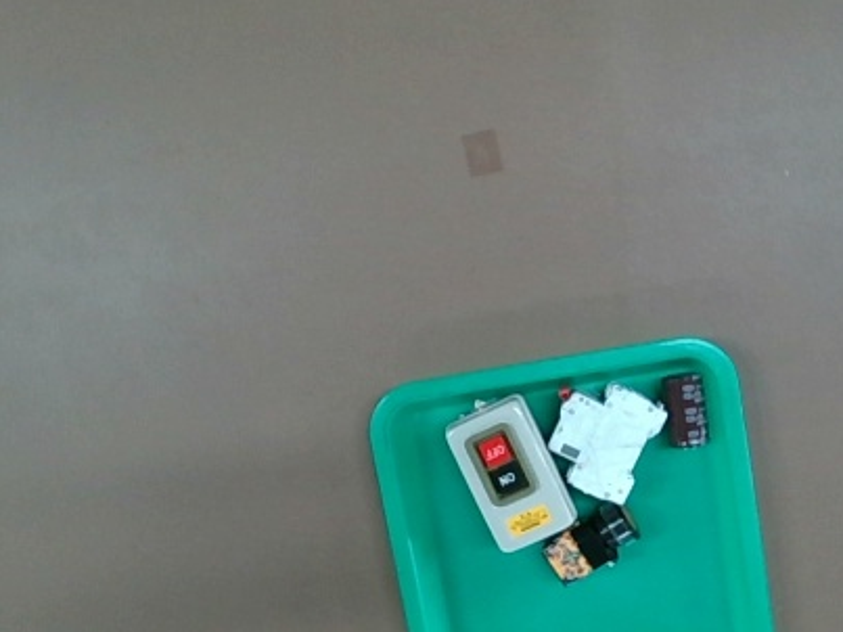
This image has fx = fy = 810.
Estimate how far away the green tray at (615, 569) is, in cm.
59.4
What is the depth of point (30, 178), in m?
0.59
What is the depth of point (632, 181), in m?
0.58
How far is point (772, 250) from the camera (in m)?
0.58
